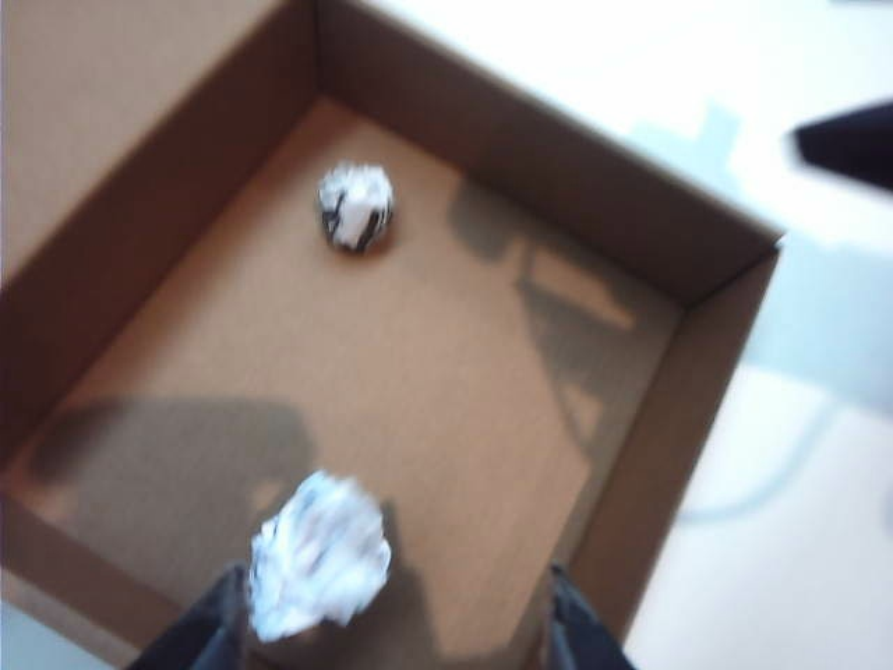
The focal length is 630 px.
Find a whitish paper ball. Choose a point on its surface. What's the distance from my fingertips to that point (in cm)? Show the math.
Where the fingertips would meet: at (396, 590), depth ≈ 9.5 cm
Whitish paper ball: at (355, 191), depth ≈ 23.7 cm
Ahead = object depth - fingertip depth = 23.7 - 9.5 = 14.2 cm
Right of the fingertips ≈ -2.9 cm
Down from the fingertips ≈ -9.2 cm
Total distance = √(ahead² + right² + down²) = √(14.2² + (-2.9)² + (-9.2)²) = 17.2 cm
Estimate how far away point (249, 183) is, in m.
0.26
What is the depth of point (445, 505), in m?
0.23
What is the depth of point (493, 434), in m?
0.24
